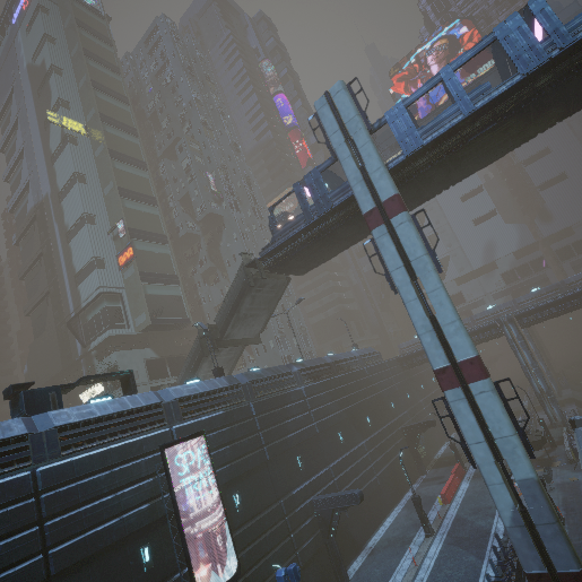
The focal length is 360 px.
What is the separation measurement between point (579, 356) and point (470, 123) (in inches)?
3211

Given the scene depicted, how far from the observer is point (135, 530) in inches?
578

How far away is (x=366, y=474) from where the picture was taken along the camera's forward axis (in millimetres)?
29295

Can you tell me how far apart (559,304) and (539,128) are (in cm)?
2400

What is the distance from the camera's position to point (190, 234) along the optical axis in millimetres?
60229

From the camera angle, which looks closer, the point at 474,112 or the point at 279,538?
the point at 474,112

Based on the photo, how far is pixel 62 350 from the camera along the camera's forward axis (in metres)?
45.0

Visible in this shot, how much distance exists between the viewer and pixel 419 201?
23765mm

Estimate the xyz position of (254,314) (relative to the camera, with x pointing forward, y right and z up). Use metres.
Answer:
(29.69, -3.01, -1.98)

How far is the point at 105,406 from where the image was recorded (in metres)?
16.8

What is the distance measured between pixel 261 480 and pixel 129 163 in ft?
146

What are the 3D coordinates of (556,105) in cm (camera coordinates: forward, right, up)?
(1851, 1326, 925)

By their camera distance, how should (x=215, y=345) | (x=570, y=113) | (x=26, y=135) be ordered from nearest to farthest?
(x=570, y=113) → (x=215, y=345) → (x=26, y=135)

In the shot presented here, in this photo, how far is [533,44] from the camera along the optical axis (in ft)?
55.9

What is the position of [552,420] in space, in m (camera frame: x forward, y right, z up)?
(36.26, 26.24, -13.12)

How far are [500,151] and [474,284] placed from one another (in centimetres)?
6263

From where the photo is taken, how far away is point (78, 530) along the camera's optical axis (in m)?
13.2

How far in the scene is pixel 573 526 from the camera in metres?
19.3

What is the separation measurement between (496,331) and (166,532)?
37.2m

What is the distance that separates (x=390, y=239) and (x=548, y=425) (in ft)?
110

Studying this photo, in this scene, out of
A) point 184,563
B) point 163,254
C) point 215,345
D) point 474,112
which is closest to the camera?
point 184,563

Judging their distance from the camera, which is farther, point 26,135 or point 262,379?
point 26,135

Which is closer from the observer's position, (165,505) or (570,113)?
(165,505)
